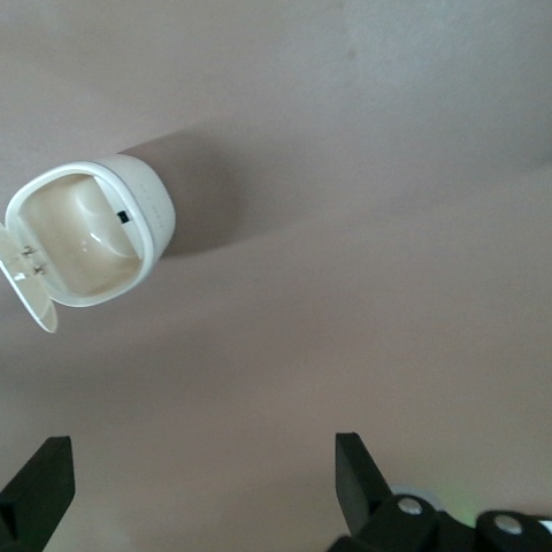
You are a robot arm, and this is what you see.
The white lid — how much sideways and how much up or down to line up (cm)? left by 19 and up by 3
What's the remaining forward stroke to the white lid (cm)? 24
